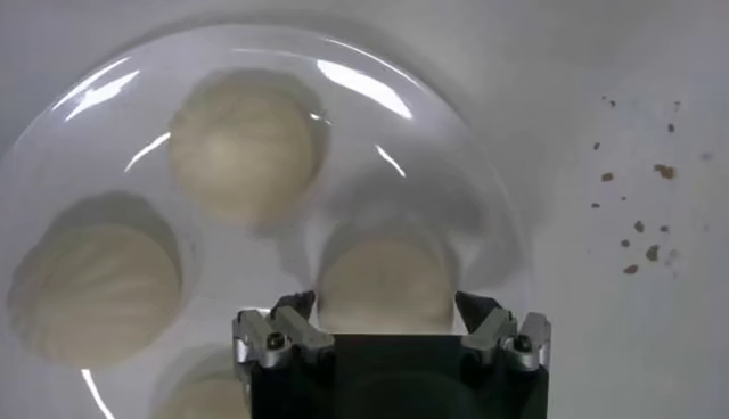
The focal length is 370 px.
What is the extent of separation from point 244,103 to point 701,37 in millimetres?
307

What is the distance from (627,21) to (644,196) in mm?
120

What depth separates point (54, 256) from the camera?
207mm

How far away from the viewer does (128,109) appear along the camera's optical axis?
21.3 cm

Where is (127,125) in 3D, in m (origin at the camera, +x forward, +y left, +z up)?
(0.215, 0.141, 0.050)

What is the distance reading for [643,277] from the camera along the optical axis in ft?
0.825

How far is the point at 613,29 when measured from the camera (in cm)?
25.0

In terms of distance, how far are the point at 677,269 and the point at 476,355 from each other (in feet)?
0.647

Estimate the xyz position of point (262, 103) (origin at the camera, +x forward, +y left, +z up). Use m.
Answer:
(0.216, 0.062, 0.063)

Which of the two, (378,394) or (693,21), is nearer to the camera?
(378,394)

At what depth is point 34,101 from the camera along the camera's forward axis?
0.755 ft

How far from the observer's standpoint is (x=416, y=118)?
22.7 centimetres

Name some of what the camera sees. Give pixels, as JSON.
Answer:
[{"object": "steamed baozi", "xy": [244, 145]}]

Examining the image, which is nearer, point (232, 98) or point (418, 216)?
point (232, 98)

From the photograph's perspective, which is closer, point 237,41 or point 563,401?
point 237,41

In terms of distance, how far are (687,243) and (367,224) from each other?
220 mm

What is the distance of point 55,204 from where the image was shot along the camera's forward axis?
213 mm

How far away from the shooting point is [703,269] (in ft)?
0.832
